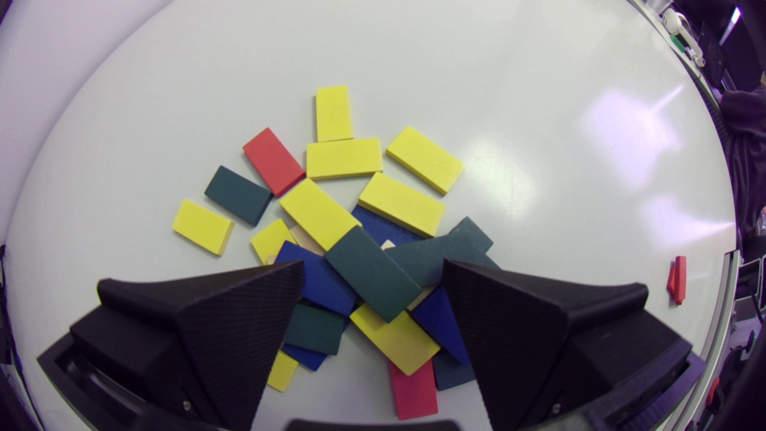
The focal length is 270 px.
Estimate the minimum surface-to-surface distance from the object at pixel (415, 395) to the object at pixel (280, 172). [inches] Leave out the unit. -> 4.1
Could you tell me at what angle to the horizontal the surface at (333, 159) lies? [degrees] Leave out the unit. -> 0
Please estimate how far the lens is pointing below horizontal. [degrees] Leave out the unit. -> 76
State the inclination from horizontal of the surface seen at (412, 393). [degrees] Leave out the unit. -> 1
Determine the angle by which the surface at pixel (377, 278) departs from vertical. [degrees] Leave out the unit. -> 89
